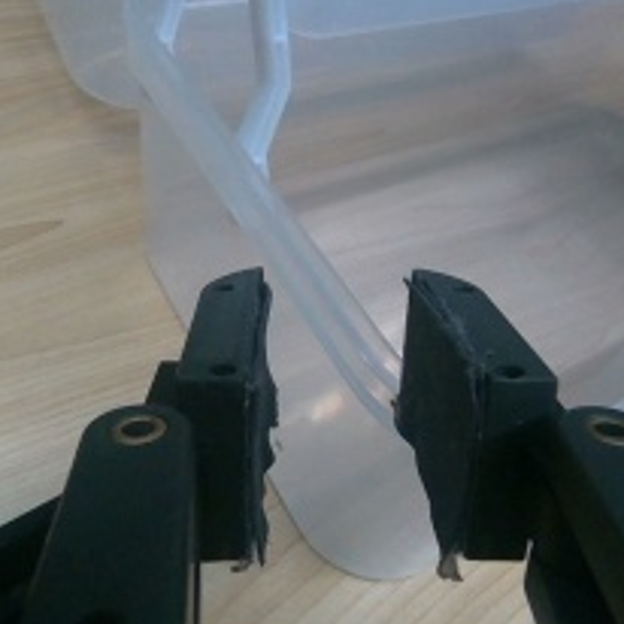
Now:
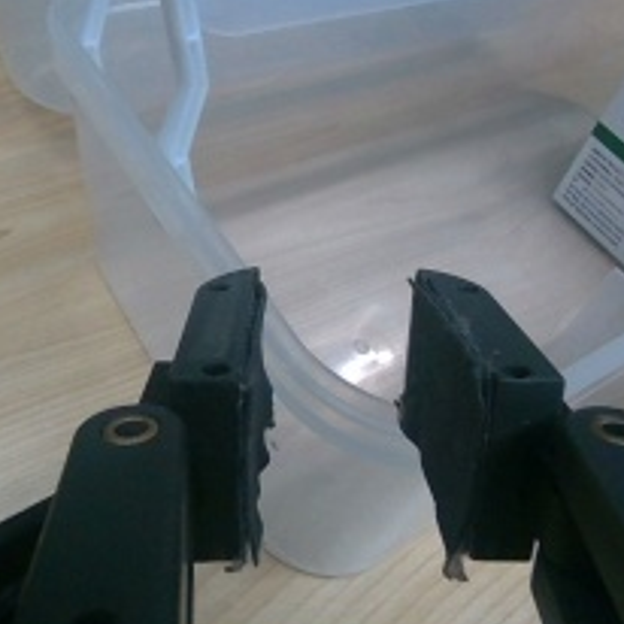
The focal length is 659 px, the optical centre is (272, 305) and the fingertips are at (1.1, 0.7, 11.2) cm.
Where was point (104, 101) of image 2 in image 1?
[180, 96]
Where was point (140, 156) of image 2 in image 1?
[217, 149]
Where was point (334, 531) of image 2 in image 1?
[383, 534]
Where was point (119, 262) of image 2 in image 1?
[172, 256]
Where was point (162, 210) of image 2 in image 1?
[236, 203]
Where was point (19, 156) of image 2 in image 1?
[70, 147]
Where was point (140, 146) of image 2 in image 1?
[218, 141]
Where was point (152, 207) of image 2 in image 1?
[225, 200]
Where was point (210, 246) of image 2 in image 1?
[289, 240]
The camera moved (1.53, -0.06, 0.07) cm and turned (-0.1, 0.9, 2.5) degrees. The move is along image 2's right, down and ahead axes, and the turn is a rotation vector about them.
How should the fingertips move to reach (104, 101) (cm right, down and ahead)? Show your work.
Match in image 1: (180, 96)
Lens distortion: small
Corrected for the turn = (180, 96) rotated by (0.1, -0.9, -2.5) degrees = (160, 99)
Parallax in x = 160 - 104 = 56 px
Pixels from centre = 160 - 272 = -112 px
Depth = (focal length · move right - pixels from centre · move ahead) / parallax = (659 · 1.53 - (-112) · 0.07) / 56 = (1008.27 - (-7.84)) / 56 = 1016.11 / 56 = 18.1 cm
Right of the camera = (x - centre x) · depth / focal length = (104 - 272) · 18.1 / 659 = -4.6 cm
Down from the camera = (y - centre y) · depth / focal length = (101 - 305) · 18.1 / 659 = -5.6 cm
From the fingertips = (right, down, depth) - fingertips = (-4.6, -5.6, 18.1) - (1.1, 0.7, 11.2) = (-5.7, -6.3, 6.9) cm
Would the fingertips close on that exact spot? no
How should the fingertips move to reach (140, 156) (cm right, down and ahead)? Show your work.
Match in image 1: (217, 149)
Lens distortion: small
Corrected for the turn = (217, 149) rotated by (0.1, -0.9, -2.5) degrees = (200, 150)
Parallax in x = 200 - 140 = 60 px
Pixels from centre = 200 - 272 = -72 px
Depth = (focal length · move right - pixels from centre · move ahead) / parallax = (659 · 1.53 - (-72) · 0.07) / 60 = (1008.27 - (-5.04)) / 60 = 1013.31 / 60 = 16.9 cm
Right of the camera = (x - centre x) · depth / focal length = (140 - 272) · 16.9 / 659 = -3.4 cm
Down from the camera = (y - centre y) · depth / focal length = (156 - 305) · 16.9 / 659 = -3.8 cm
From the fingertips = (right, down, depth) - fingertips = (-3.4, -3.8, 16.9) - (1.1, 0.7, 11.2) = (-4.5, -4.5, 5.7) cm
Would the fingertips close on that exact spot? no
